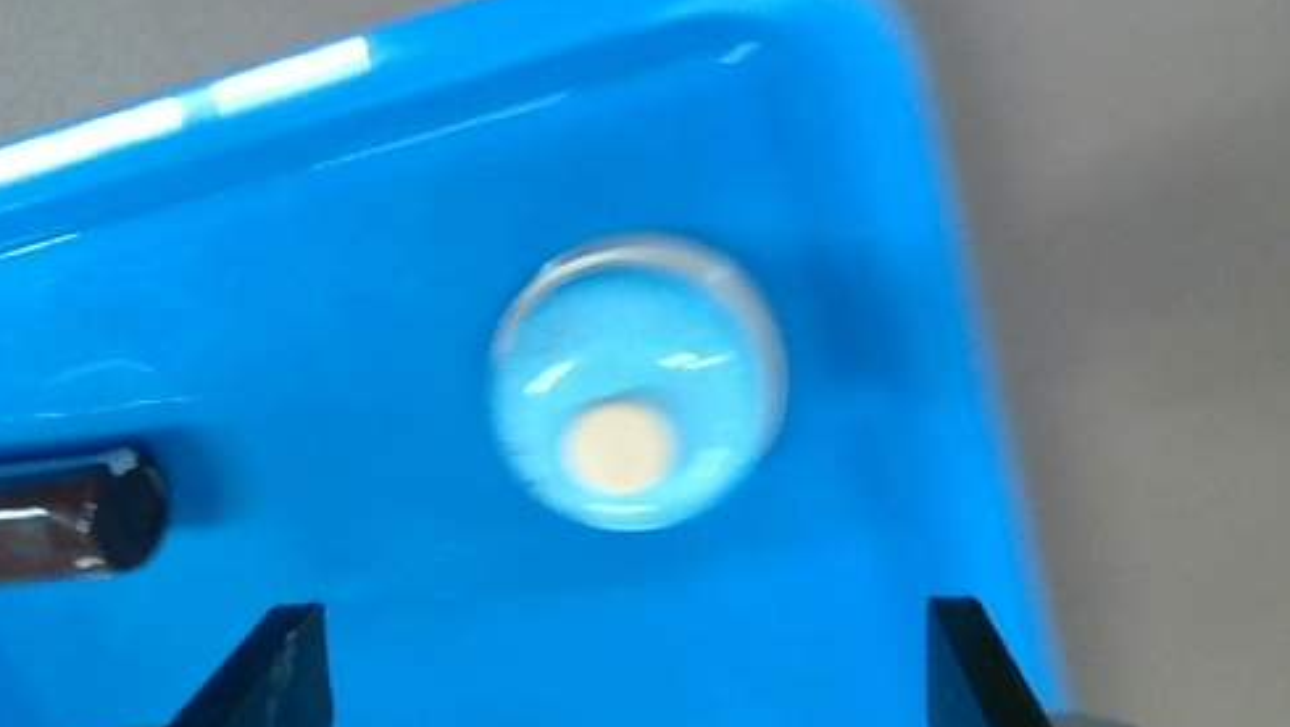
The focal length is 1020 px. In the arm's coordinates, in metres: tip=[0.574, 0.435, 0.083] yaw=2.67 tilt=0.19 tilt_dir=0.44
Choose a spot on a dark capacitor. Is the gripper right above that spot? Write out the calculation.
Dark capacitor: at (17, 520)
Spot straight below the gripper: (663, 485)
Gap right in the picture ≈ -0.157 m
Gap up in the picture ≈ -0.024 m
Picture right, in the arm's axes = (cos(yaw), sin(yaw)) = (cos(2.67), sin(2.67)) = (-0.891, 0.454)
Picture up, in the arm's axes = (-sin(yaw), cos(yaw)) = (-0.454, -0.891)
Move = gap right × picture right + gap up × picture up = -0.157 × (-0.891, 0.454) + (-0.024) × (-0.454, -0.891) = (0.151, -0.050) m
Target = tip + move = (0.574, 0.435) + (0.151, -0.050) = (0.725, 0.385) m
Length of the move = √(0.151² + (-0.050)²) = 0.159 m
Lined up (within 0.02 m)? 0.159 ≥ 0.02, so no
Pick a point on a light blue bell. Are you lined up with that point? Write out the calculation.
Light blue bell: at (635, 385)
Spot straight below the gripper: (663, 485)
Gap right in the picture ≈ -0.006 m
Gap up in the picture ≈ 0.020 m
Picture right, in the arm's axes = (cos(yaw), sin(yaw)) = (cos(2.67), sin(2.67)) = (-0.891, 0.454)
Picture up, in the arm's axes = (-sin(yaw), cos(yaw)) = (-0.454, -0.891)
Move = gap right × picture right + gap up × picture up = -0.006 × (-0.891, 0.454) + 0.020 × (-0.454, -0.891) = (-0.004, -0.021) m
Target = tip + move = (0.574, 0.435) + (-0.004, -0.021) = (0.570, 0.414) m
Length of the move = √((-0.004)² + (-0.021)²) = 0.021 m
Lined up (within 0.02 m)? 0.021 ≥ 0.02, so no
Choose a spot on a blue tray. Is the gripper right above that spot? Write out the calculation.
Blue tray: at (398, 167)
Spot straight below the gripper: (663, 485)
Gap right in the picture ≈ -0.065 m
Gap up in the picture ≈ 0.058 m
Picture right, in the arm's axes = (cos(yaw), sin(yaw)) = (cos(2.67), sin(2.67)) = (-0.891, 0.454)
Picture up, in the arm's axes = (-sin(yaw), cos(yaw)) = (-0.454, -0.891)
Move = gap right × picture right + gap up × picture up = -0.065 × (-0.891, 0.454) + 0.058 × (-0.454, -0.891) = (0.032, -0.081) m
Target = tip + move = (0.574, 0.435) + (0.032, -0.081) = (0.606, 0.354) m
Length of the move = √(0.032² + (-0.081)²) = 0.087 m
Lined up (within 0.02 m)? 0.087 ≥ 0.02, so no
